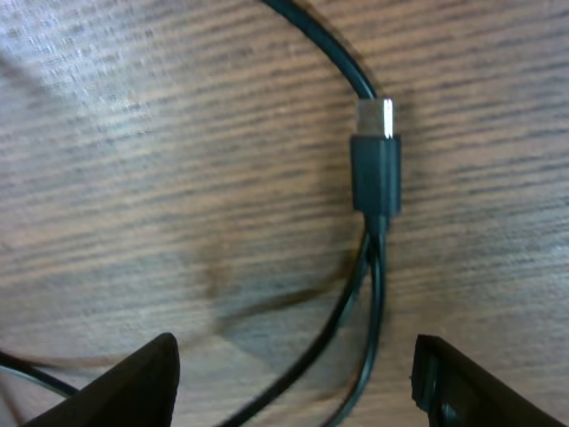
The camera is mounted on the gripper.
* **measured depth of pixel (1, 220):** 0.10m
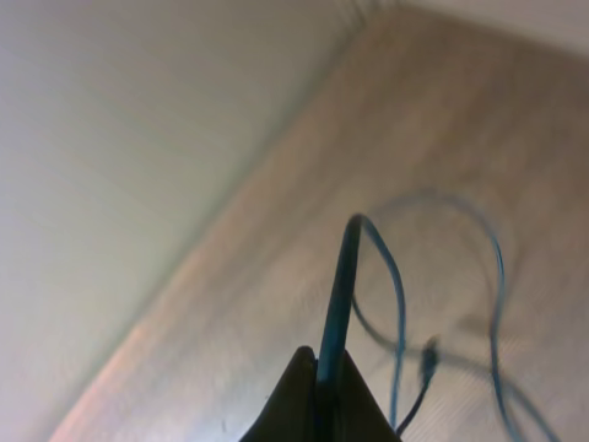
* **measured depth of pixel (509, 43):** 0.40m
